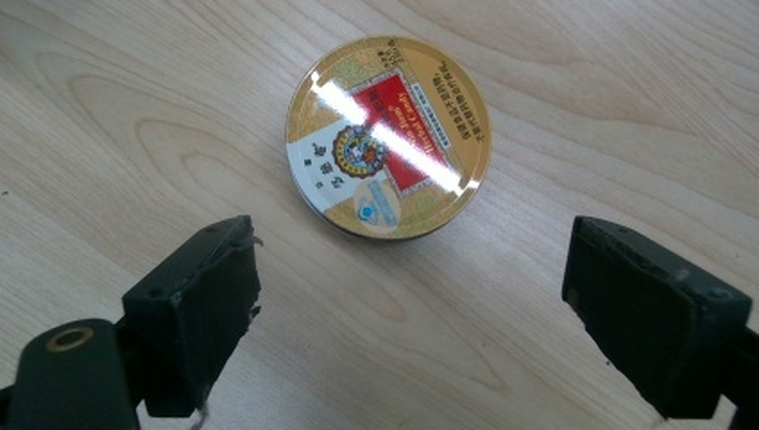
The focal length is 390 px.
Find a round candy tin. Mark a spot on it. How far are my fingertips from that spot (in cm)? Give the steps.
Where the fingertips would meet: pixel (409, 237), depth ~ 11.2 cm
Round candy tin: pixel (389, 126), depth ~ 12.9 cm
Forward = object depth - fingertip depth = 12.9 - 11.2 = 1.7 cm
Right of the fingertips ~ -0.5 cm
Down from the fingertips ~ -3.6 cm
Straight-line distance = sqrt(forward**2 + right**2 + down**2) = sqrt(1.7**2 + (-0.5)**2 + (-3.6)**2) = 4.0 cm
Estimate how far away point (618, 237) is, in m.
0.08
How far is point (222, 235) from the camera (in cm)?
8.2
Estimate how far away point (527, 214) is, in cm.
15.5
